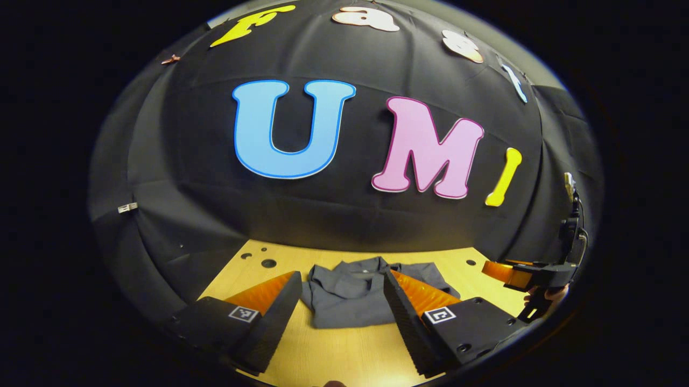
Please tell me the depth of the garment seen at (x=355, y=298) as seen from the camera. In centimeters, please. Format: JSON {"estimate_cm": 39.6}
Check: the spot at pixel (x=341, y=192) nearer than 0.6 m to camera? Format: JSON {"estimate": true}
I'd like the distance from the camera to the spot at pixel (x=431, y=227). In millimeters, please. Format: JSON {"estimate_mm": 554}
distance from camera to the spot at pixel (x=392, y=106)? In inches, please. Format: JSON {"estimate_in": 14.4}
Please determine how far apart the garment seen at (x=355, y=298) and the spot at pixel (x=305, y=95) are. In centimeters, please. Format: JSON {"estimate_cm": 61.4}
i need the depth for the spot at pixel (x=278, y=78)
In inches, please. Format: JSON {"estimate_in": 12.5}
